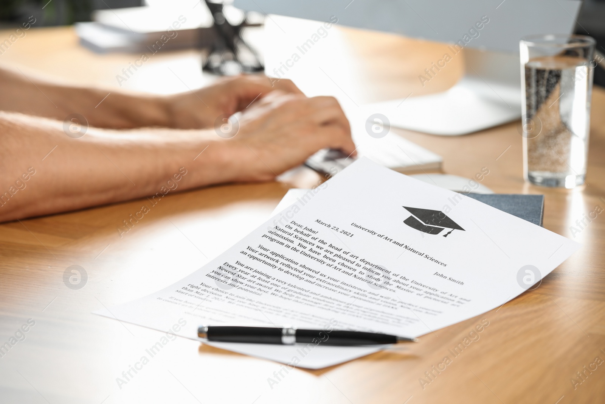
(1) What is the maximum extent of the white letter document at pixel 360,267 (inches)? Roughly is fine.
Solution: 13 inches
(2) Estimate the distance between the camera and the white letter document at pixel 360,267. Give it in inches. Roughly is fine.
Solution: 24 inches
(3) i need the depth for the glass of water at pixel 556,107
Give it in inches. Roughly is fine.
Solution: 31 inches
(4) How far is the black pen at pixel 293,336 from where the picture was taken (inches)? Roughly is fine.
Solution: 22 inches
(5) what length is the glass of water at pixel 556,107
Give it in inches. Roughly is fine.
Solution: 5 inches
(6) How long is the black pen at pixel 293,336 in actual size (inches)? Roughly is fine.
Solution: 5 inches
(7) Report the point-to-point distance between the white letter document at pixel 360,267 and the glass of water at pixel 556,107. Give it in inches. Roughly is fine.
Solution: 11 inches
